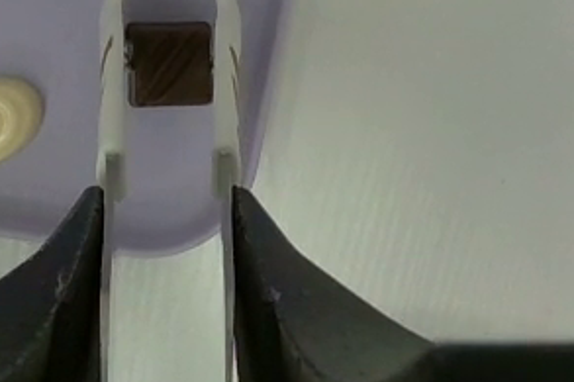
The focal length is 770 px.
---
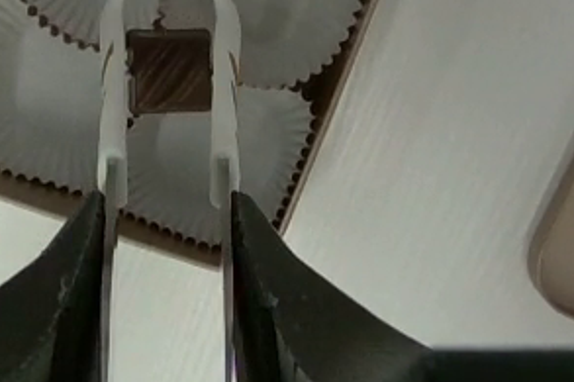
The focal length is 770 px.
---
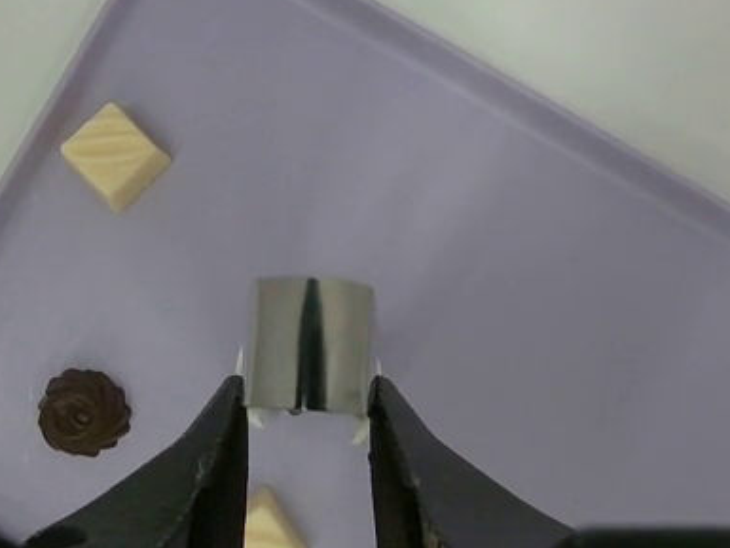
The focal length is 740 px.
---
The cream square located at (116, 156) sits 23.9 cm from the camera.
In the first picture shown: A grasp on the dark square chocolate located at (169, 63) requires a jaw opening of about 2.5 cm.
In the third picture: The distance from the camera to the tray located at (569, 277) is 26.0 cm.
